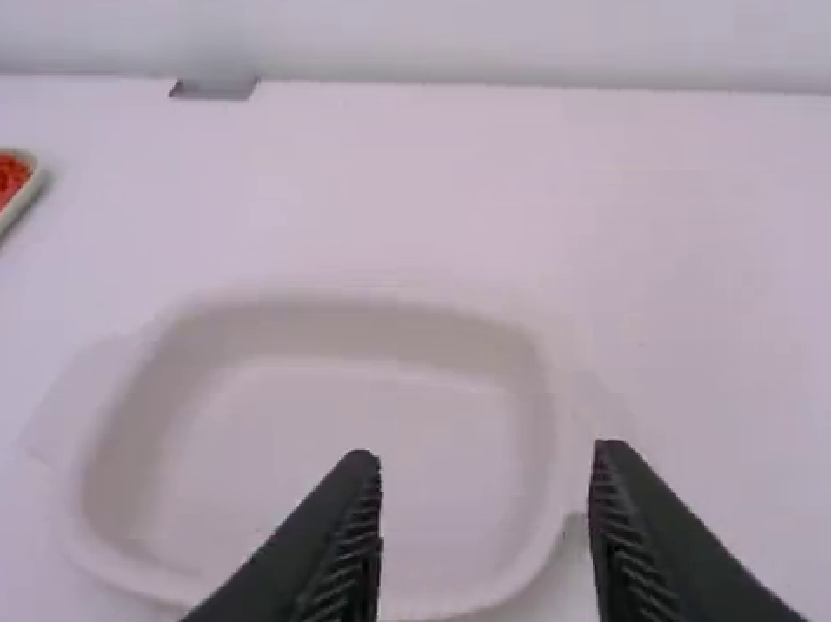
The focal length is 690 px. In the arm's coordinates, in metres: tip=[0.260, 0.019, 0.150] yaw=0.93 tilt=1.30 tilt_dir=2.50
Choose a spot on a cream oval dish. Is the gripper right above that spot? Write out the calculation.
Cream oval dish: at (299, 443)
Spot straight below the gripper: below the picture
Gap right in the picture ≈ -0.084 m
Gap up in the picture ≈ 0.119 m
Picture right, in the arm's axes = (cos(yaw), sin(yaw)) = (cos(0.93), sin(0.93)) = (0.598, 0.802)
Picture up, in the arm's axes = (-sin(yaw), cos(yaw)) = (-0.802, 0.598)
Move = gap right · picture right + gap up · picture up = -0.084 · (0.598, 0.802) + 0.119 · (-0.802, 0.598) = (-0.146, 0.004) m
Target = tip + move = (0.260, 0.019) + (-0.146, 0.004) = (0.114, 0.023) m
Distance to move = √((-0.146)² + 0.004²) = 0.146 m
Lined up (within 0.02 m)? 0.146 ≥ 0.02, so no
